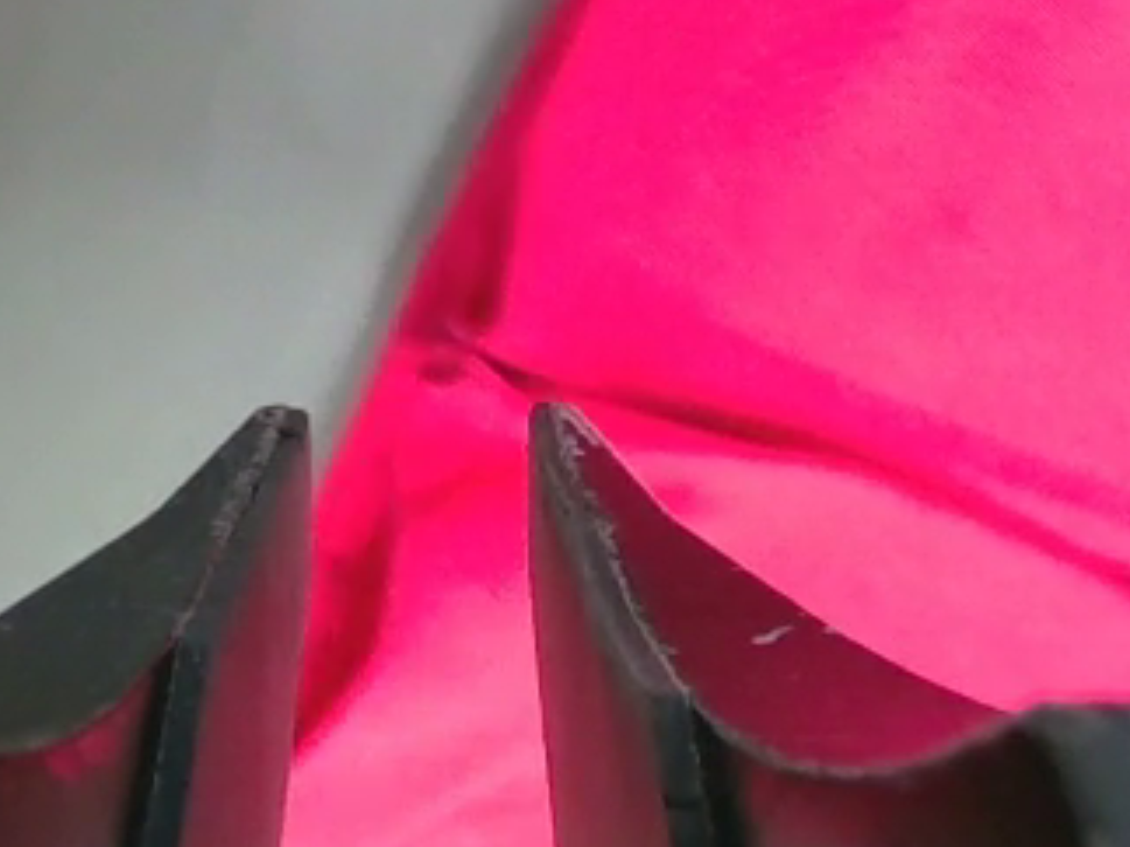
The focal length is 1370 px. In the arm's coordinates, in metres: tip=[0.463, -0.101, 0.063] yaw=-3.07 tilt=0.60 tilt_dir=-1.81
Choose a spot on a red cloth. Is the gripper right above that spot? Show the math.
Red cloth: at (1016, 190)
Going straight down, the gripper lands at: (358, 322)
Gap right in the picture ≈ 0.095 m
Gap up in the picture ≈ 0.014 m
Picture right, in the arm's axes = (cos(yaw), sin(yaw)) = (cos(-3.07), sin(-3.07)) = (-0.997, -0.072)
Picture up, in the arm's axes = (-sin(yaw), cos(yaw)) = (0.072, -0.997)
Move = gap right × picture right + gap up × picture up = 0.095 × (-0.997, -0.072) + 0.014 × (0.072, -0.997) = (-0.094, -0.021) m
Target = tip + move = (0.463, -0.101) + (-0.094, -0.021) = (0.369, -0.122) m
Length of the move = √((-0.094)² + (-0.021)²) = 0.096 m
Lined up (within 0.02 m)? 0.096 ≥ 0.02, so no
